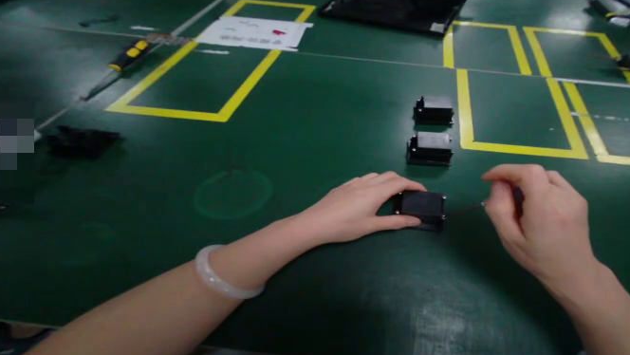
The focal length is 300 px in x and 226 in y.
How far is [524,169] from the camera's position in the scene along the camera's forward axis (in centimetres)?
17.9

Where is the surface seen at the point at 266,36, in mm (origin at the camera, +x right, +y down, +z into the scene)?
(-101, -410, 676)

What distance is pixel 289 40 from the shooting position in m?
0.656

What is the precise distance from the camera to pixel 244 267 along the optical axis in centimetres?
27.5

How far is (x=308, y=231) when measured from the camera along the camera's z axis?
0.938 feet

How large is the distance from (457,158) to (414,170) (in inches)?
2.79

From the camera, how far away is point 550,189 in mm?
177

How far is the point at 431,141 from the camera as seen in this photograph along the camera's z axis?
376mm

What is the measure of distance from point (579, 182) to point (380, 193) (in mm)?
290

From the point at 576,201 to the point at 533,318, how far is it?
0.581 feet

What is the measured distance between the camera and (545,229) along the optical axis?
177 millimetres

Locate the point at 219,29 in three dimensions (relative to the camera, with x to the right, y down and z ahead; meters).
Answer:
(-0.206, -0.440, 0.715)

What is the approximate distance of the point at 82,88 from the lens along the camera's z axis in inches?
23.54

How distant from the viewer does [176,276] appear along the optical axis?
27.5 centimetres

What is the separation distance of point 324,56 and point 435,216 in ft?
1.595

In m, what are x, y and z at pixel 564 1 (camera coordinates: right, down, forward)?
(1.370, -1.307, 1.356)

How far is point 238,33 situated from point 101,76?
0.286 m
